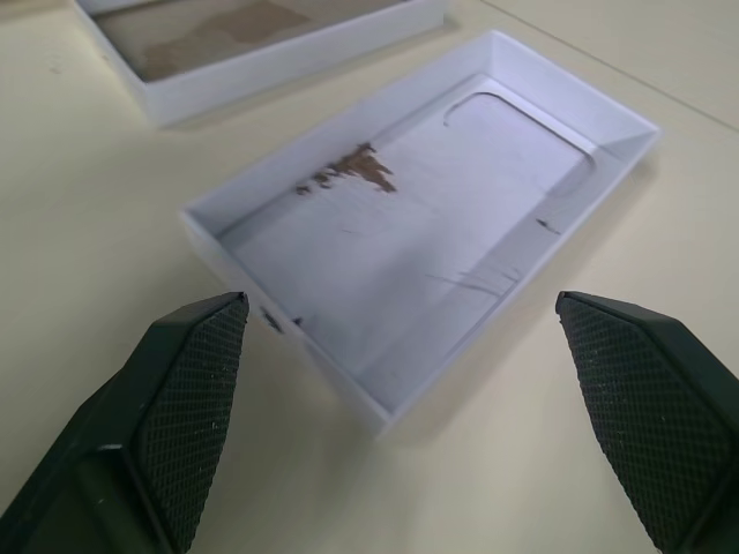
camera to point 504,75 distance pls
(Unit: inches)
9.5 inches.
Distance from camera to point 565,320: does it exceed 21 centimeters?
No.
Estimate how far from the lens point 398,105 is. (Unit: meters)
0.227 meters.
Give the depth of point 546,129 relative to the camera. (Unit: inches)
9.2 inches.
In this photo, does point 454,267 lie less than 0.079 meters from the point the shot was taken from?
No.
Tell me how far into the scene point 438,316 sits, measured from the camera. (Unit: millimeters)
169 millimeters.
